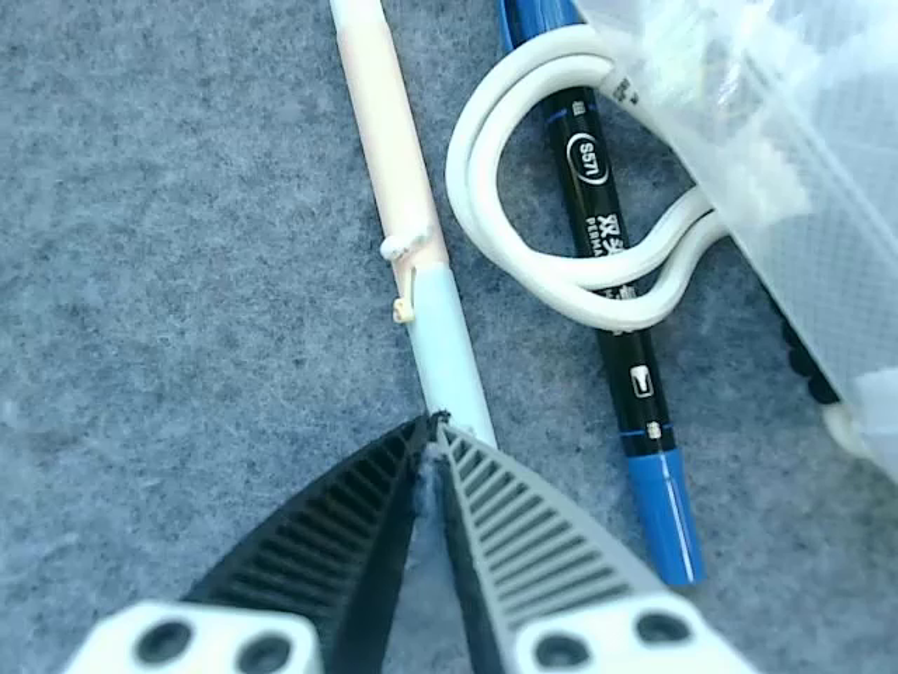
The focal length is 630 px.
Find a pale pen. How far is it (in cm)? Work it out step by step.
Location: (400, 167)
Edges: (383, 231), (436, 217)
Apparent span = √((436 - 383)² + (231 - 217)²) = 55 px
Real span ≈ 1.1 cm
Distance = focal length × real span / apparent span = 630 × 1.1 / 55 = 12.6 cm
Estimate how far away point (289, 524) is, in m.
0.096
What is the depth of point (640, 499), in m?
0.123
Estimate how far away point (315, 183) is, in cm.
14.4
